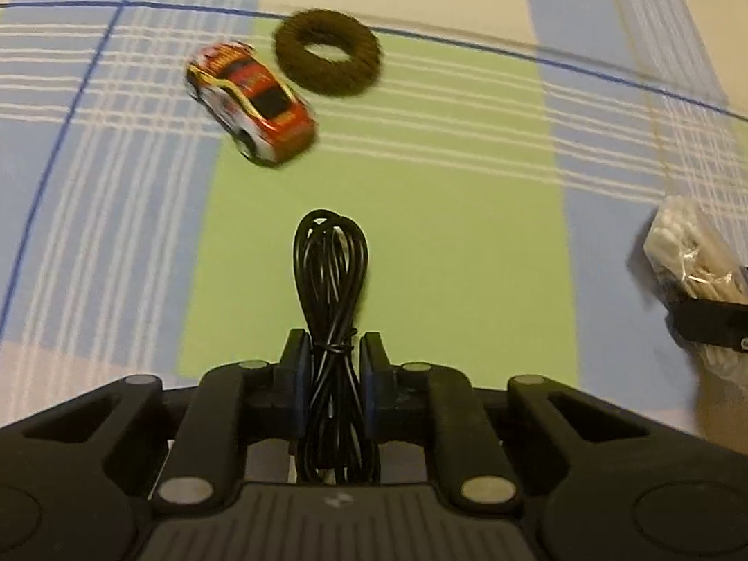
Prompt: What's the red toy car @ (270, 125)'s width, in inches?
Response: 1.1 inches

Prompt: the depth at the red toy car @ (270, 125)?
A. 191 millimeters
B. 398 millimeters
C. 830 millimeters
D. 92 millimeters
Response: A

